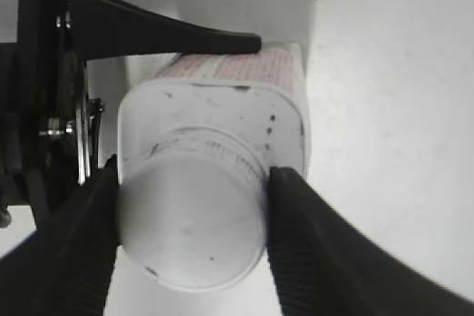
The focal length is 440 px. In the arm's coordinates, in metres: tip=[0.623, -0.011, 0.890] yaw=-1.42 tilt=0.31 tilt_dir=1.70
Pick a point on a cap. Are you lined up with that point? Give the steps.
Cap: pixel (191, 213)
Spot straight below the gripper: (194, 200)
Offset right in the image ≈ 0.004 m
Offset up in the image ≈ 0.008 m (measured parallel to the ground, though from here the point appears below the landing spot)
Image right, in the arm's axes = (cos(yaw), sin(yaw)) = (cos(-1.42), sin(-1.42)) = (0.150, -0.989)
Image up, in the arm's axes = (-sin(yaw), cos(yaw)) = (0.989, 0.150)
Move = offset right × image right + offset up × image up = 0.004 × (0.150, -0.989) + 0.008 × (0.989, 0.150) = (0.009, -0.003) m
Goal = tip + move = (0.623, -0.011) + (0.009, -0.003) = (0.632, -0.014) m
Length of the move = √(0.009² + (-0.003)²) = 0.009 m
Lined up (within 0.02 m)? 0.009 < 0.02, so yes
